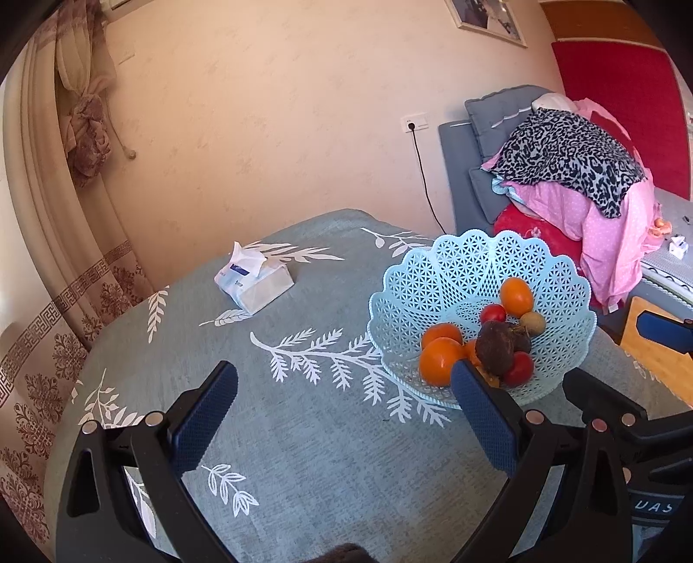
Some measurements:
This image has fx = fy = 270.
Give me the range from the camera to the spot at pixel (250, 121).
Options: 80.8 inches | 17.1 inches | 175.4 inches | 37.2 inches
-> 37.2 inches
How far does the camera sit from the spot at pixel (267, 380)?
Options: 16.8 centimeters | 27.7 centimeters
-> 27.7 centimeters
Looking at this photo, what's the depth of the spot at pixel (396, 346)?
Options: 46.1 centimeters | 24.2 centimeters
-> 24.2 centimeters
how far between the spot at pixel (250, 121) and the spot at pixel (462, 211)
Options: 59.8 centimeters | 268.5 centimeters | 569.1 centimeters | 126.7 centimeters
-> 126.7 centimeters
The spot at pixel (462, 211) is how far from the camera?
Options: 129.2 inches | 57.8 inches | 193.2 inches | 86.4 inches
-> 57.8 inches
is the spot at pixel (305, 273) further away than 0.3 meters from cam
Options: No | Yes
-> Yes
